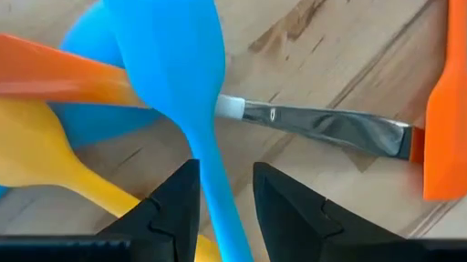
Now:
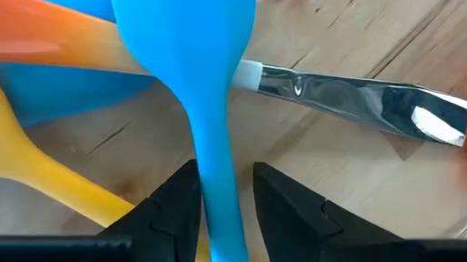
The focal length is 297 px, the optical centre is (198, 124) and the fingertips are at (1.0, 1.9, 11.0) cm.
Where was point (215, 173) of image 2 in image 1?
[213, 181]
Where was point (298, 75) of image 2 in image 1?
[273, 107]
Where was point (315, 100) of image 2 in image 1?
[287, 125]
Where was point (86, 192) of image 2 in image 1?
[115, 197]
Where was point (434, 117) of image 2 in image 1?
[385, 136]
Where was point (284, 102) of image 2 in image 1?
[263, 128]
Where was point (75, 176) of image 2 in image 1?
[108, 184]
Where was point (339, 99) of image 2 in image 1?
[307, 124]
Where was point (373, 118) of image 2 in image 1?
[336, 137]
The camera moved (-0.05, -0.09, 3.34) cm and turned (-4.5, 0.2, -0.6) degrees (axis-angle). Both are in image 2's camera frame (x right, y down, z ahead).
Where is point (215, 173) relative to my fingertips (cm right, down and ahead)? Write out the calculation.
Same point in image 1: (213, 181)
Lens distortion: small
Corrected for the turn = (213, 181) rotated by (4.5, -0.2, 0.6) degrees = (211, 157)
Disparity in y = 157 − 173 = -16 px
Pixels from centre = 157 − 124 = 33 px
Depth = (focal length × move down − pixels from centre × move ahead) / disparity = (297 × (-0.09) − 33 × 3.34) / (-16) = (-26.73 − 110.22) / (-16) = -136.95 / (-16) = 8.6 cm
Right of the camera = (x − centre x) × depth / focal length = (215 − 198) × 8.6 / 297 = 0.5 cm
Down from the camera = (y − centre y) × depth / focal length = (173 − 124) × 8.6 / 297 = 1.4 cm
Offset = (right, down, depth) − fingertips = (0.5, 1.4, 8.6) − (1.0, 1.9, 11.0) = (-0.5, -0.5, -2.4) cm
Would closing now pinch that exact spot? maybe
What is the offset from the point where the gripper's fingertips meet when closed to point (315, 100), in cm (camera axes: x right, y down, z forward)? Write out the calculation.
Same point in image 1: (287, 125)
Lens distortion: small
Corrected for the turn = (287, 125) rotated by (4.5, -0.2, 0.6) degrees = (286, 103)
Disparity in x = 286 − 315 = -29 px
Pixels from centre = 286 − 198 = 88 px
Depth = (focal length × move right − pixels from centre × move ahead) / disparity = (297 × (-0.05) − 88 × 3.34) / (-29) = (-14.85 − 293.92) / (-29) = -308.77 / (-29) = 10.6 cm
Right of the camera = (x − centre x) × depth / focal length = (315 − 198) × 10.6 / 297 = 4.2 cm
Down from the camera = (y − centre y) × depth / focal length = (100 − 124) × 10.6 / 297 = -0.9 cm
Offset = (right, down, depth) − fingertips = (4.2, -0.9, 10.6) − (1.0, 1.9, 11.0) = (3.2, -2.8, -0.4) cm
Would closing now pinch that exact spot? no
